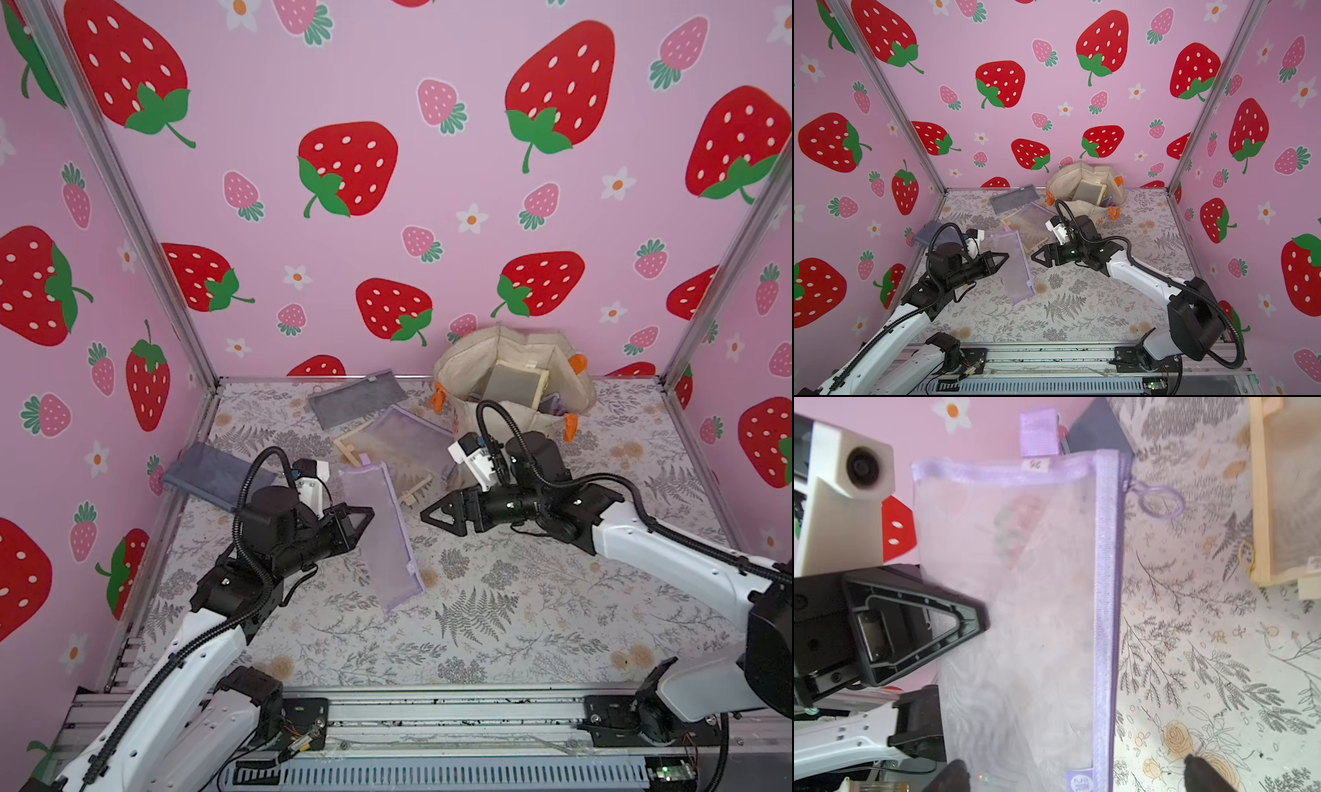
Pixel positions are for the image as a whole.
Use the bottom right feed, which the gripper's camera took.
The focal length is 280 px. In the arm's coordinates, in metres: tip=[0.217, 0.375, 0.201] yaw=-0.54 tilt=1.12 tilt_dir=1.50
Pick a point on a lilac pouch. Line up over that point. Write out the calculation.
Lilac pouch: at (1017, 633)
Going straight down, the gripper lands at: (1241, 773)
Offset right in the image ≈ -0.037 m
Offset up in the image ≈ 0.060 m
Image right, in the arm's axes = (cos(yaw), sin(yaw)) = (cos(-0.54), sin(-0.54)) = (0.858, -0.514)
Image up, in the arm's axes = (-sin(yaw), cos(yaw)) = (0.514, 0.858)
Move = offset right * image right + offset up * image up = -0.037 * (0.858, -0.514) + 0.060 * (0.514, 0.858) = (-0.001, 0.070) m
New position = tip + move = (0.217, 0.375) + (-0.001, 0.070) = (0.216, 0.445) m
Distance to move = sqrt((-0.001)^2 + 0.070^2) = 0.070 m
Lined up already (within 0.02 m)? 0.070 >= 0.02, so no
